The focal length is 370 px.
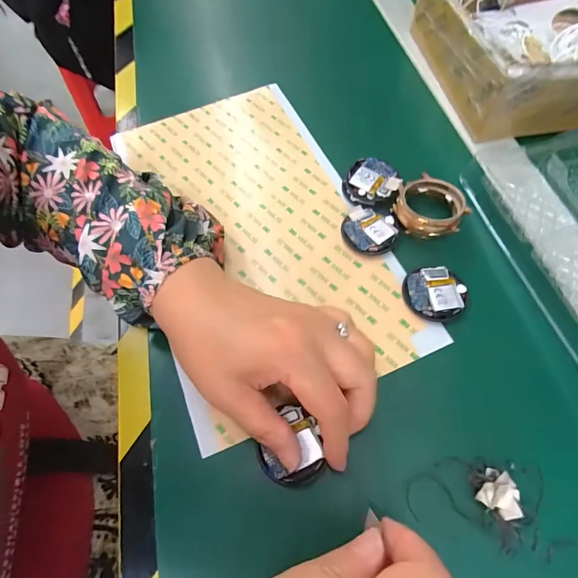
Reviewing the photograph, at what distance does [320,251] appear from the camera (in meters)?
0.28

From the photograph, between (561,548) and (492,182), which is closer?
(561,548)

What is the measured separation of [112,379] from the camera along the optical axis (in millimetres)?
387

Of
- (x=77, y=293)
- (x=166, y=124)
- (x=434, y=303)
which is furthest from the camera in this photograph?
(x=77, y=293)

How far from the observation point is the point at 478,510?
198 millimetres

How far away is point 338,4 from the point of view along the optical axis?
0.50 m

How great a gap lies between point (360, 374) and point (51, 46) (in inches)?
53.89

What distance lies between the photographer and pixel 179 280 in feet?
0.70

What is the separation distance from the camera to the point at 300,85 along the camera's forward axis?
685 mm

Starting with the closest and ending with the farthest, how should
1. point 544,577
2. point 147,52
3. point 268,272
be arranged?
point 544,577, point 268,272, point 147,52

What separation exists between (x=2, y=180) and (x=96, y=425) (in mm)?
221

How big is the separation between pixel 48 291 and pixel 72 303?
7.1cm

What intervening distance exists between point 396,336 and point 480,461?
0.274 feet

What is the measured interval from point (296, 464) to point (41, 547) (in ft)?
0.67

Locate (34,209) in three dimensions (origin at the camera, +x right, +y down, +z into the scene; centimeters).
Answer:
(-16.9, -5.3, 24.7)

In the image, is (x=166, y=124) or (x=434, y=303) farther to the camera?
(x=166, y=124)

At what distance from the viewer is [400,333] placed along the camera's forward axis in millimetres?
248

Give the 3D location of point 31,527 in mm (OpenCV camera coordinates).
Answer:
(-179, 166, 260)

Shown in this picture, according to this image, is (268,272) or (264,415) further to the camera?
(268,272)

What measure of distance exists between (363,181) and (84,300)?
1.12 metres

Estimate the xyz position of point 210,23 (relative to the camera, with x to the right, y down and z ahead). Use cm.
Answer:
(-12.1, -41.1, 58.1)

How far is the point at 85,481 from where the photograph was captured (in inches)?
11.78

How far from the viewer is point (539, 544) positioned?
19.1 centimetres
